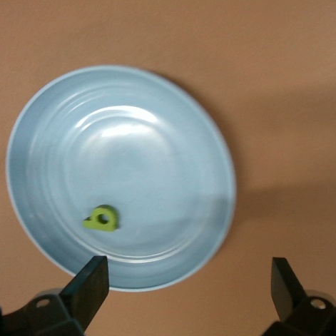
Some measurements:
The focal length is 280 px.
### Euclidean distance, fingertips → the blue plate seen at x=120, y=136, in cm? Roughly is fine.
14 cm

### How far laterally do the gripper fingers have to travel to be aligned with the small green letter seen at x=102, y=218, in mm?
Left by 90 mm

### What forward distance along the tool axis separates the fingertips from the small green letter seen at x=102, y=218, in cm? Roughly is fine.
10 cm

